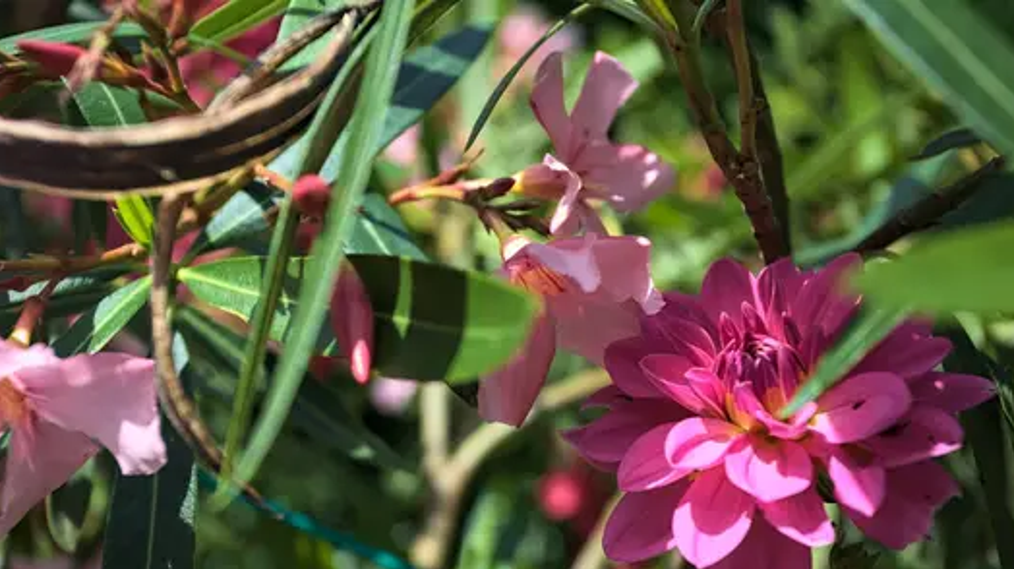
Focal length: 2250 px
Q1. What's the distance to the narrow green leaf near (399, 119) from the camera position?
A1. Around 486 millimeters

